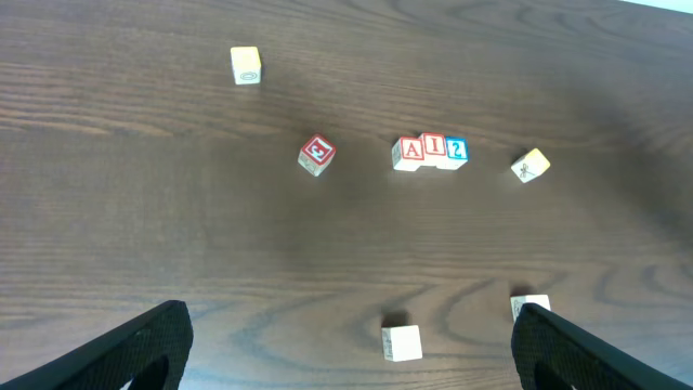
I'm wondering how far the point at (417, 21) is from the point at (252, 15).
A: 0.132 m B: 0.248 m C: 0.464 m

B

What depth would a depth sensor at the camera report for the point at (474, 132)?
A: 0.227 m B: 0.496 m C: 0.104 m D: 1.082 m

B

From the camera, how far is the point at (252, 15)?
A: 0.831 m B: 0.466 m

B

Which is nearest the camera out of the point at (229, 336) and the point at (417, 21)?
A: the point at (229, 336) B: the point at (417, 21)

A

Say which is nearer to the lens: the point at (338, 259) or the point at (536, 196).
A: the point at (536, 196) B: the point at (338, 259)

B

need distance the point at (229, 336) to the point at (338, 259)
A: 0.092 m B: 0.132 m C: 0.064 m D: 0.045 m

B

